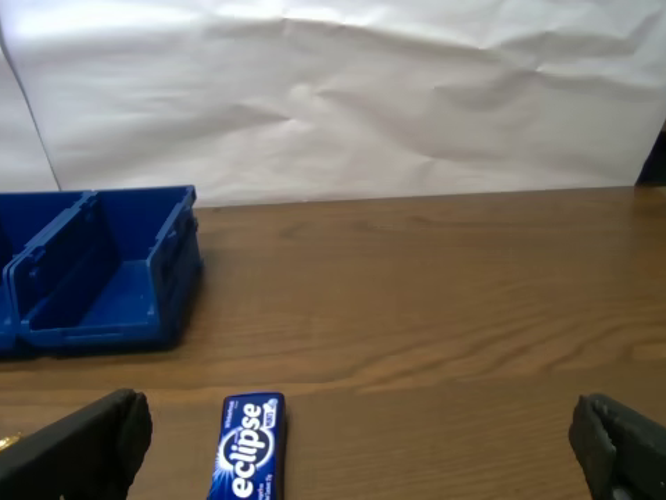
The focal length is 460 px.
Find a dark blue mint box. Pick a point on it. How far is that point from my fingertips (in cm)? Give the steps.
Where the fingertips would meet: at (366, 394), depth: about 9.9 cm
Dark blue mint box: at (249, 463), depth: about 25.2 cm
Forward = object depth - fingertip depth = 25.2 - 9.9 = 15.3 cm
Right of the fingertips: about -6.5 cm
Down from the fingertips: about 8.6 cm
Distance = sqrt(forward^2 + right^2 + down^2) = sqrt(15.3^2 + (-6.5)^2 + 8.6^2) = 18.7 cm
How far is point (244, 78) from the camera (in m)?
0.528
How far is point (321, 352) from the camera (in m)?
0.365
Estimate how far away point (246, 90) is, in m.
0.535
